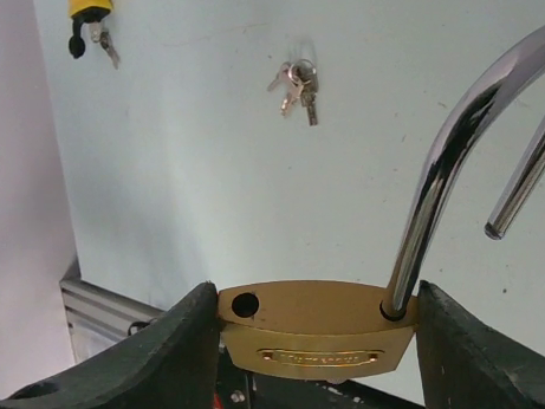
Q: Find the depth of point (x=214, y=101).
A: It's about 49.4 cm away.
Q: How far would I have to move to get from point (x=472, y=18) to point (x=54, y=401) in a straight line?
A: They're about 32.8 cm apart.
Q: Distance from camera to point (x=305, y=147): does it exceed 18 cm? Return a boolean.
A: true
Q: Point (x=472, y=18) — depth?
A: That's 31.7 cm.
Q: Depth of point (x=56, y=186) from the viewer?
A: It's about 79.2 cm away.
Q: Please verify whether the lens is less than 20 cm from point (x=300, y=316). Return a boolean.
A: true
